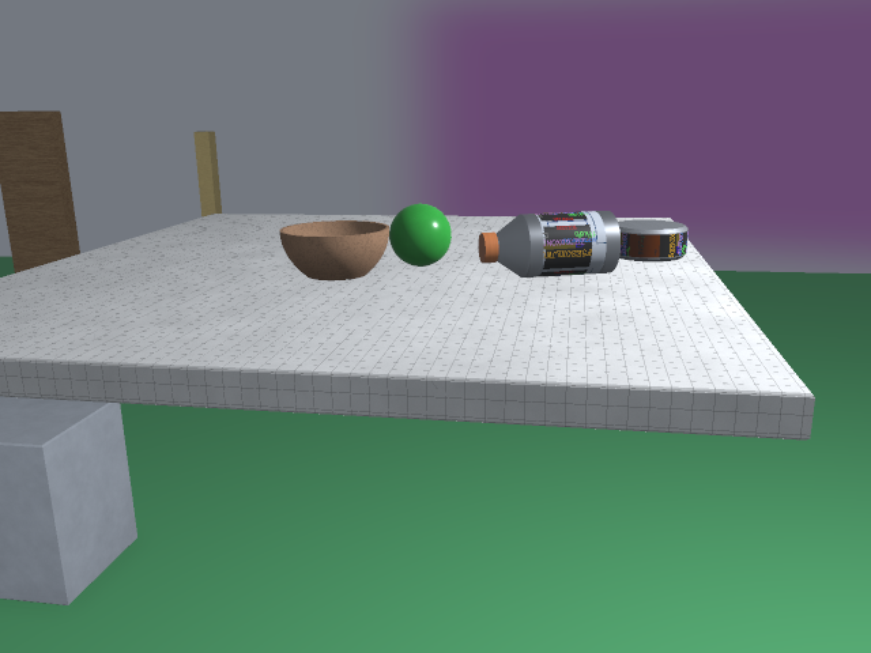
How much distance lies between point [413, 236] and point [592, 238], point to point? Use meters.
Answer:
0.182 meters
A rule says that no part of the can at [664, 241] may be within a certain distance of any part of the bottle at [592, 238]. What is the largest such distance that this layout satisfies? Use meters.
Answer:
0.050 meters
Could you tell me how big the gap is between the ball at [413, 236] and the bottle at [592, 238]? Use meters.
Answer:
0.050 meters
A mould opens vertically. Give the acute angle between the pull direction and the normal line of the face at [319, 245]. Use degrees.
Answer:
82 degrees
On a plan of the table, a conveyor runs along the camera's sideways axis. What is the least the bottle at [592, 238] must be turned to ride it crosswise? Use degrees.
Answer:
79 degrees
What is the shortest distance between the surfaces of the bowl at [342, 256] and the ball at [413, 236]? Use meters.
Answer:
0.006 meters
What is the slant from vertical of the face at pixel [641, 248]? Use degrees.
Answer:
0 degrees
